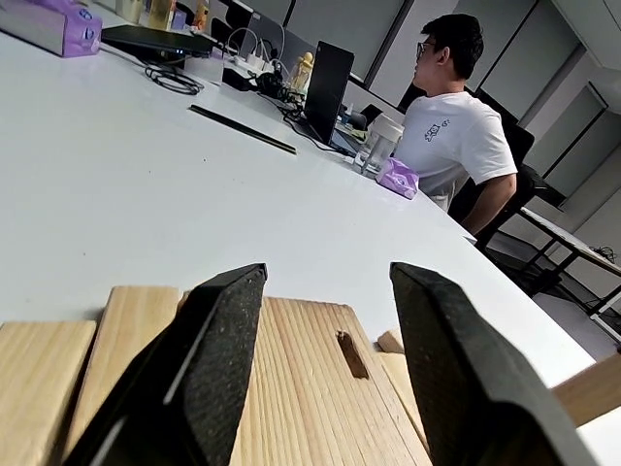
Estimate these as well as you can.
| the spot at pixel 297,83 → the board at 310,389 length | 124.5 cm. |
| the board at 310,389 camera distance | 17.0 cm. |
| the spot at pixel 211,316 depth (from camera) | 6.4 cm. |
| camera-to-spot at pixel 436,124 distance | 102.3 cm. |
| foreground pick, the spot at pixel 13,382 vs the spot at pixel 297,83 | The spot at pixel 13,382. |
